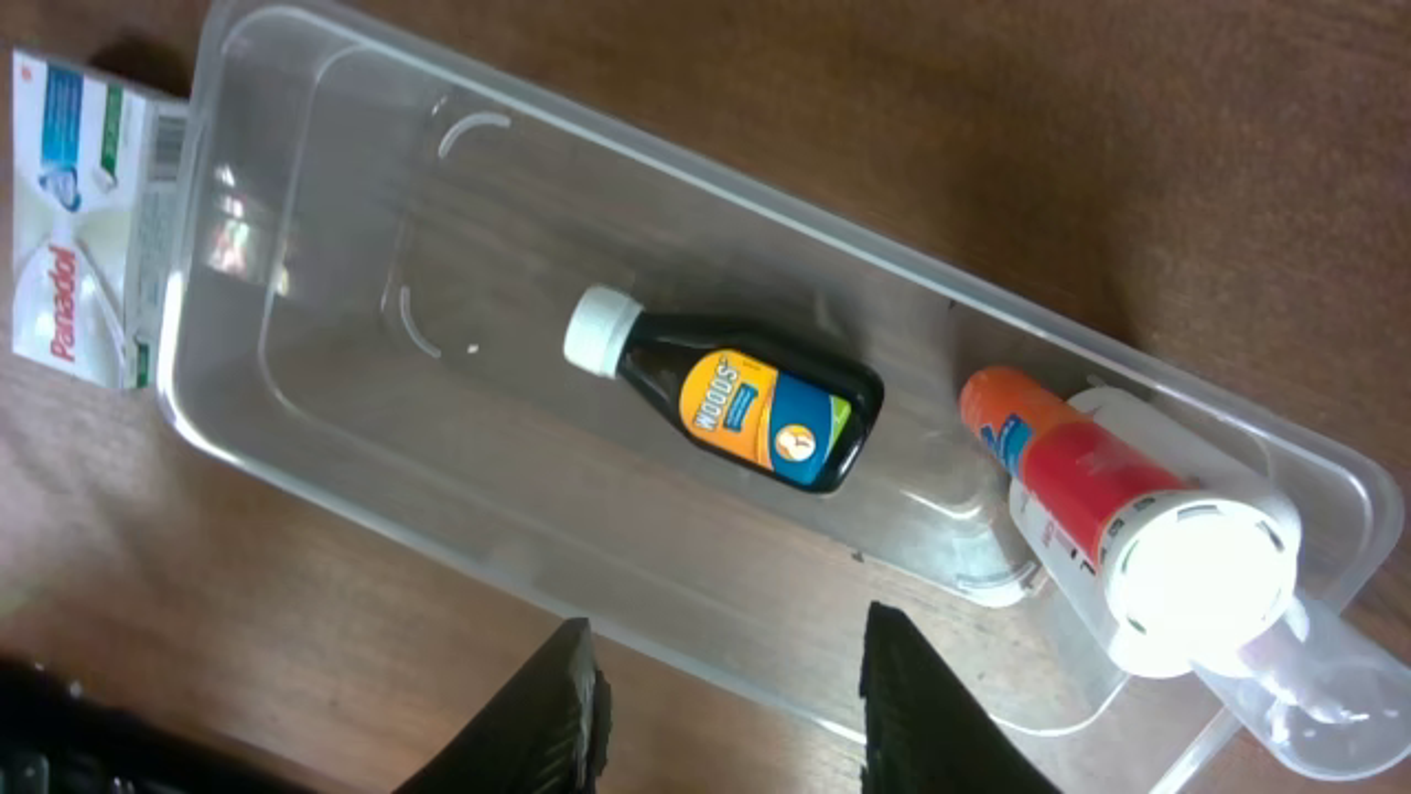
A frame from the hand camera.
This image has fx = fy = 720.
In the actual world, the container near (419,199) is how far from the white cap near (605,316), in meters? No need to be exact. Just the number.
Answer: 0.10
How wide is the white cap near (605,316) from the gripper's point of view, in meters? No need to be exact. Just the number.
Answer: 0.02
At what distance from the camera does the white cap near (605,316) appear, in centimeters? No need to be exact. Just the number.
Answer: 25
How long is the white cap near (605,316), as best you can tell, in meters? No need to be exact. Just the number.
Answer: 0.03
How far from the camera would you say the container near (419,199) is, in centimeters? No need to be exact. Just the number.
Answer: 28
